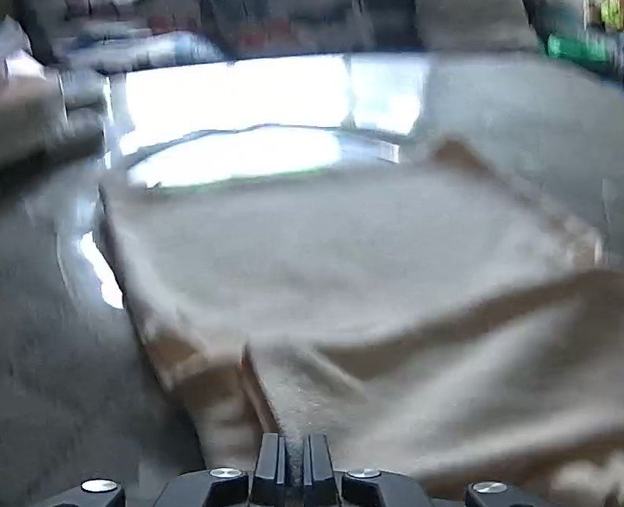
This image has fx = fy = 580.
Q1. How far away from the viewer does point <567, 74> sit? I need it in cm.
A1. I'd say 80.3 centimetres.

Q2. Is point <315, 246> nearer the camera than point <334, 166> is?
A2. Yes.

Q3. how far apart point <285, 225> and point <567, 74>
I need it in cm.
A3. Straight line: 66.2 centimetres.

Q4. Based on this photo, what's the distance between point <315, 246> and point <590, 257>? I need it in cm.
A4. Roughly 17.0 centimetres.

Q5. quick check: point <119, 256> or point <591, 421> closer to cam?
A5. Going with point <591, 421>.

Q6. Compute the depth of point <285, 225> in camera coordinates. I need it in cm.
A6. It's 35.5 centimetres away.

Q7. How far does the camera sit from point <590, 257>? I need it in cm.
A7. 32.8 centimetres, roughly.

